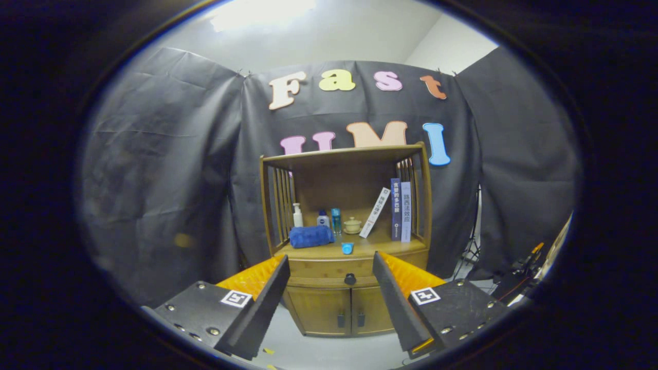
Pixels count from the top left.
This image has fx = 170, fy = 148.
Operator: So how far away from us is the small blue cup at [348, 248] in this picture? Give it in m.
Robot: 0.541m
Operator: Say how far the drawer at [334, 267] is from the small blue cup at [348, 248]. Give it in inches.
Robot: 3.5in
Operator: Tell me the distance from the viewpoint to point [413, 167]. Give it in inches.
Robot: 23.3in
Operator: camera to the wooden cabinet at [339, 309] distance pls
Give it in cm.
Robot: 50.6cm
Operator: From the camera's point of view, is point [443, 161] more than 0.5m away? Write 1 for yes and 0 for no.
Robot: 1
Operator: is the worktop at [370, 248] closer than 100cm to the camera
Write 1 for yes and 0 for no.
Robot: 1
